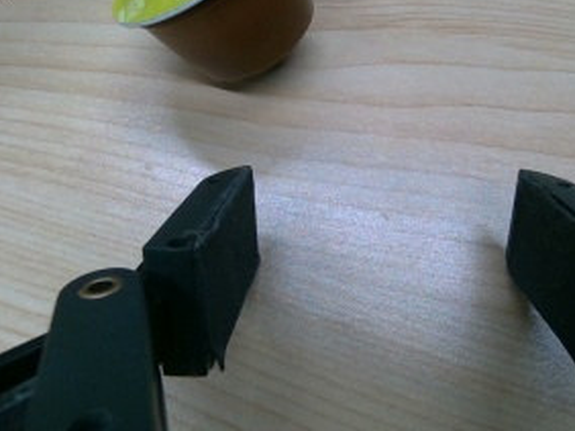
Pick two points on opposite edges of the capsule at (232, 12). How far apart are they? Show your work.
Actual size ~ 4.9 cm
Edge pixels: (113, 12), (312, 12)
Size in the image = 312 - 113 = 199 px
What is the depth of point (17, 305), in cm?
10.0
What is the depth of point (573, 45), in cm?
14.1
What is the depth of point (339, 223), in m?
0.111
